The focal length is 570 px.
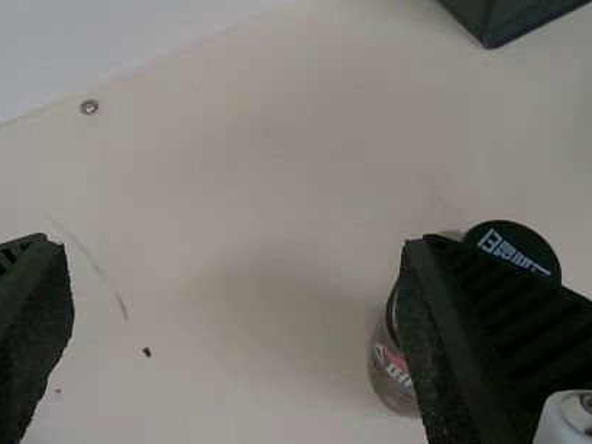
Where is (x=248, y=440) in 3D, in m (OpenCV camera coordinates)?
(-0.029, 0.130, 0.338)

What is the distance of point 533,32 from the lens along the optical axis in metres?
0.493

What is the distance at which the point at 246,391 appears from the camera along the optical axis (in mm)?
351

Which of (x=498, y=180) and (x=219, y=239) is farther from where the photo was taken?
(x=498, y=180)

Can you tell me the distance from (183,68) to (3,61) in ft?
0.452

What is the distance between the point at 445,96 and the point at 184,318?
10.64 inches

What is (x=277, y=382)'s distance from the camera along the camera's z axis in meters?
0.354

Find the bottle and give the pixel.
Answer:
[391, 379]

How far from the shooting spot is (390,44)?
0.484 metres

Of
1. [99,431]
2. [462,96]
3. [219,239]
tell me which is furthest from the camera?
[462,96]

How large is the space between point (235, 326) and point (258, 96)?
190 millimetres

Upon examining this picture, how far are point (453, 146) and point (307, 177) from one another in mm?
116

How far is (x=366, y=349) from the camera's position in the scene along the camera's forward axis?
0.365 m

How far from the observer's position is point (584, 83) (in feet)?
1.539

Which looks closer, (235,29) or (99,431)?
(99,431)

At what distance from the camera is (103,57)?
17.23 inches

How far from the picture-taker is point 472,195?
418 mm

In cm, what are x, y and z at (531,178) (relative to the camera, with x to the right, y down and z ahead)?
(17.5, -3.2, 42.6)
